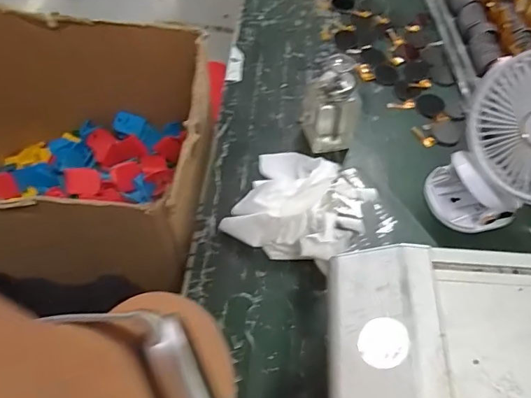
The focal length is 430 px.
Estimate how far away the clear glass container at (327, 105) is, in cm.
50.8
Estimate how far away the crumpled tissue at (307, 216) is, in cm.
46.4
